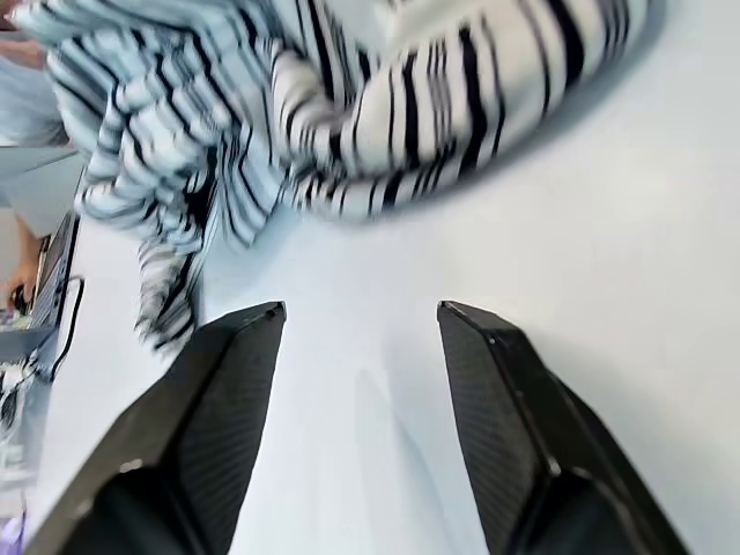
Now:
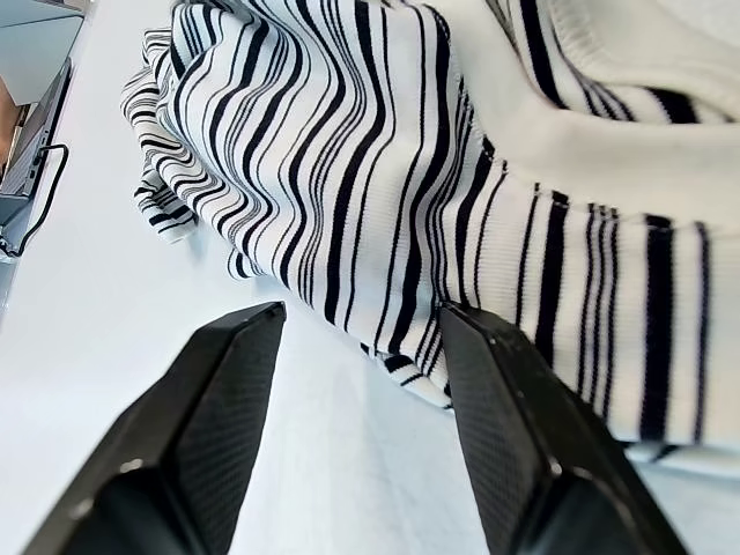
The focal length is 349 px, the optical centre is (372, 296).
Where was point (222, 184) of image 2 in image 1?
hidden
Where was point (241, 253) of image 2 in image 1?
hidden
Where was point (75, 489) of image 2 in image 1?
on the gripper
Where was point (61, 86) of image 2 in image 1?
[62, 222]
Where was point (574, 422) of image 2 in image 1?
on the gripper
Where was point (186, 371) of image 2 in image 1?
on the gripper
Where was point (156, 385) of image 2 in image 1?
on the gripper
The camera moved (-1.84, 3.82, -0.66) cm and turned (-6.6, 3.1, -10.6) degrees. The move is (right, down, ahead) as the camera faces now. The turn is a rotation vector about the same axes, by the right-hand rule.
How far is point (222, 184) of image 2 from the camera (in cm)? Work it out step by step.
Match in image 1: hidden, so can't triangulate
Depth by eye ~ 15.0 cm
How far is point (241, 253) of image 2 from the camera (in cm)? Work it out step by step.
Match in image 1: hidden, so can't triangulate
Depth by eye ~ 14.0 cm
